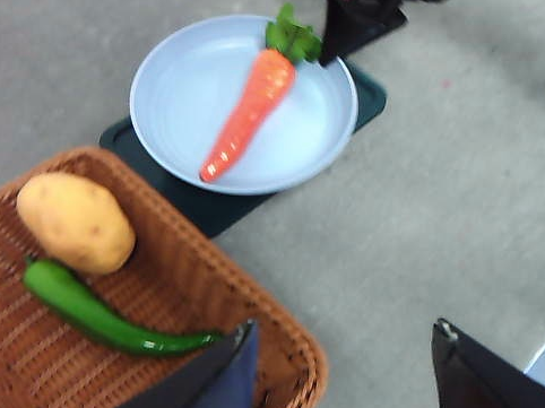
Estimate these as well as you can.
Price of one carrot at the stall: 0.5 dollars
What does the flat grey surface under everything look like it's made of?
It looks like smooth concrete or a similar stone-like material.
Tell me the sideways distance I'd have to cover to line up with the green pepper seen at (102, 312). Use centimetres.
It's 18.0 cm to the left.
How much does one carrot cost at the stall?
One carrot costs 0.5 dollars.
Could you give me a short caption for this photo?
Toy-like vegetables sit in a woven basket and on a round plate.
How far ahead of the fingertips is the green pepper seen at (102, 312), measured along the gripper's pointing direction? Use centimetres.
Around 22.1 cm forward.
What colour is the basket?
The basket is brown.
